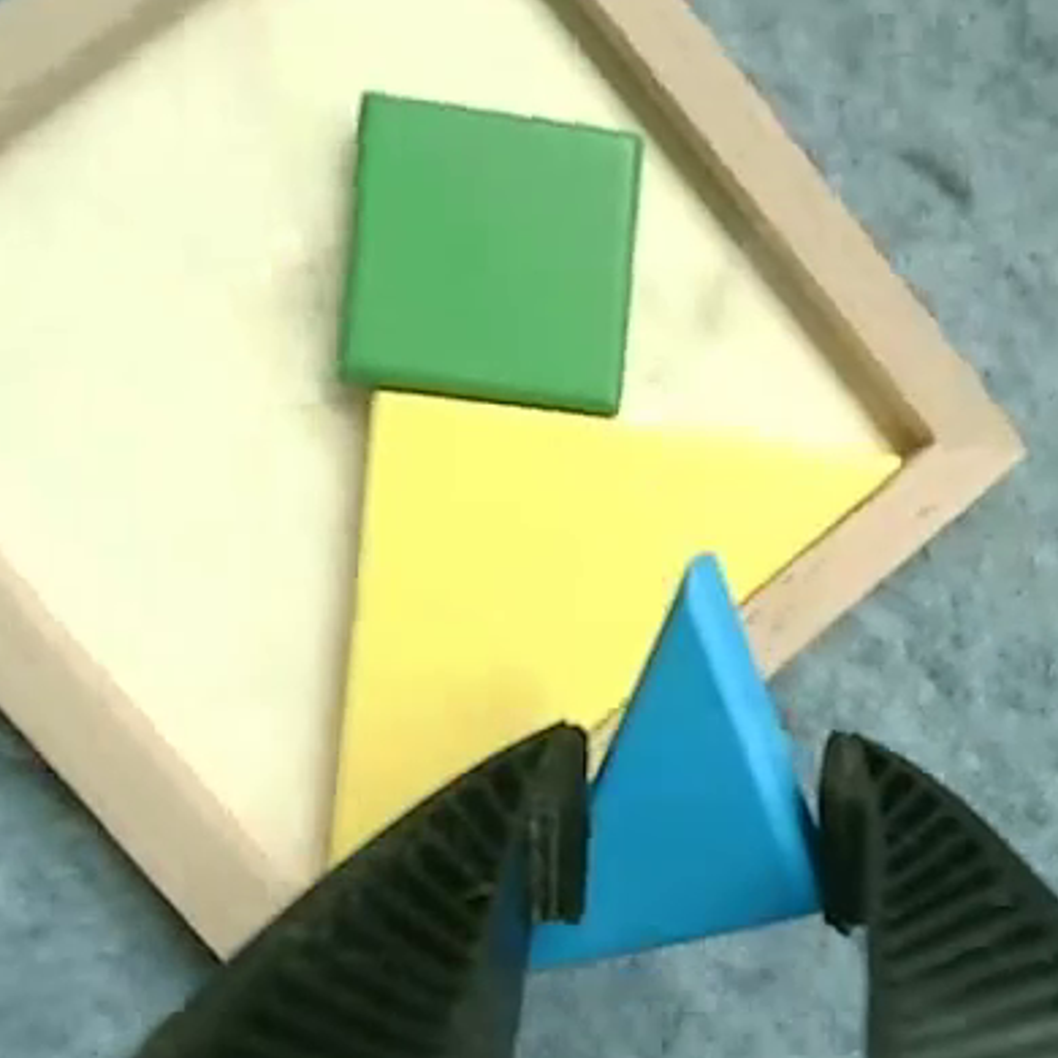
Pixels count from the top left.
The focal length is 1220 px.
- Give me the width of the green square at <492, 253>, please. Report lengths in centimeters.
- 3.5 cm
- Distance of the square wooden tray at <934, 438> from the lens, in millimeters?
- Somewhere near 163 mm.
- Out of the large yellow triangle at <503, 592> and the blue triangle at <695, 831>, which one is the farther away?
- The large yellow triangle, by depth.
